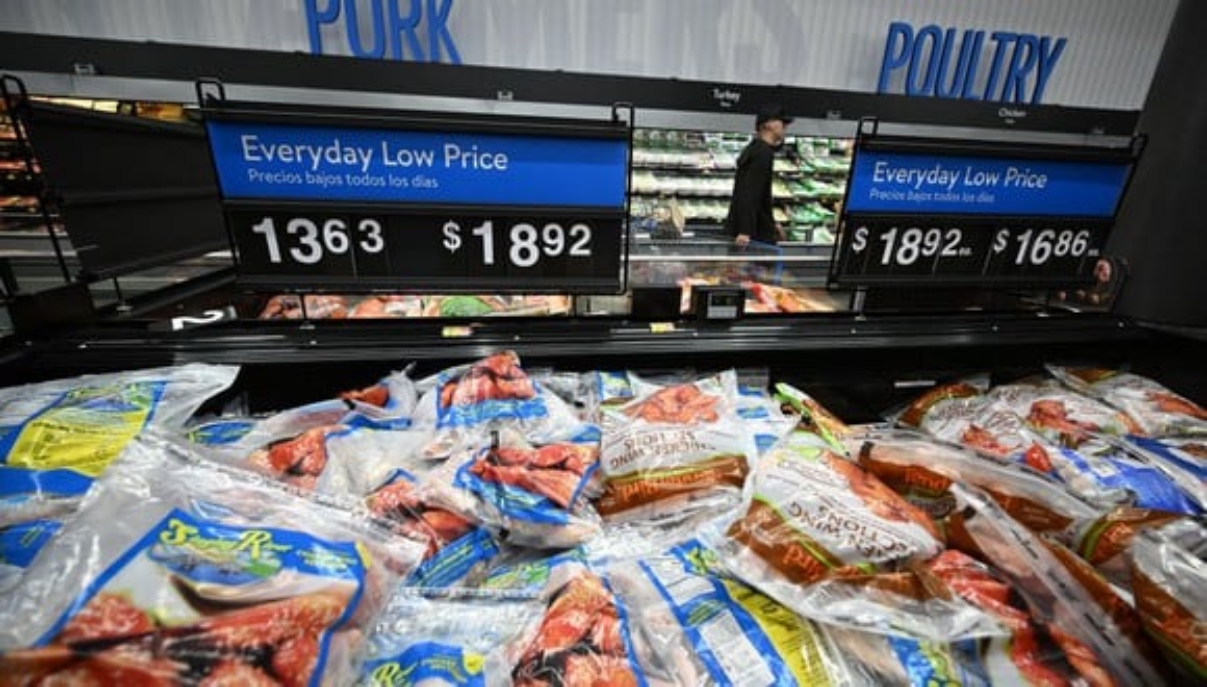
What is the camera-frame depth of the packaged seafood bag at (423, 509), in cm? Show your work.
Opposite edges: (341, 431), (482, 563)
True size across the view ≈ 32.8 cm
Apparent size = √((482 − 341)² + (563 − 431)²) = 193 px
Focal length ≈ 500 px
Depth = focal length × true size / apparent size = 500 × 32.8 / 193 = 85.0 cm
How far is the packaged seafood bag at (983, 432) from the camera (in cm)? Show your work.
Opposite edges: (894, 416), (1053, 467)
True size across the view ≈ 37.9 cm
Apparent size = √((1053 − 894)² + (467 − 416)²) = 167 px
Depth = focal length × true size / apparent size = 500 × 37.9 / 167 = 113.5 cm
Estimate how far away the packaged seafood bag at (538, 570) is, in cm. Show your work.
Opposite edges: (482, 576), (586, 570)
True size across the view ≈ 16.2 cm
Apparent size = √((586 − 482)² + (576 − 570)²) = 104 px
Depth = focal length × true size / apparent size = 500 × 16.2 / 104 = 77.9 cm
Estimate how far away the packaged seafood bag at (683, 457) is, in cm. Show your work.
Opposite edges: (599, 448), (754, 448)
True size across the view ≈ 28.1 cm
Apparent size = 754 − 599 = 155 px
Depth = focal length × true size / apparent size = 500 × 28.1 / 155 = 90.6 cm
